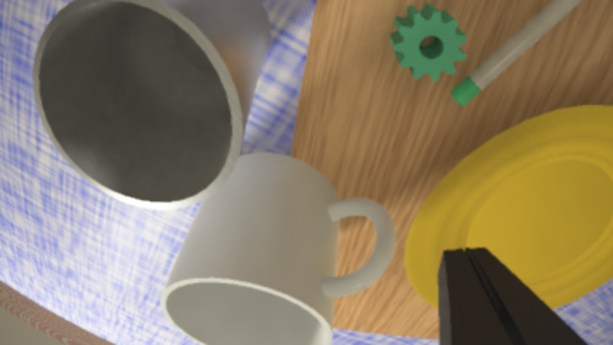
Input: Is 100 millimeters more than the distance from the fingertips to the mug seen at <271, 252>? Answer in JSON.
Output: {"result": true}
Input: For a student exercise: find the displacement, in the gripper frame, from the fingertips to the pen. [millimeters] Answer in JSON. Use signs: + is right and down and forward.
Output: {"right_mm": 59, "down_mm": -77, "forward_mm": 69}
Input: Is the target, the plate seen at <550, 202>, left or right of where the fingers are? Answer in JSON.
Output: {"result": "right"}
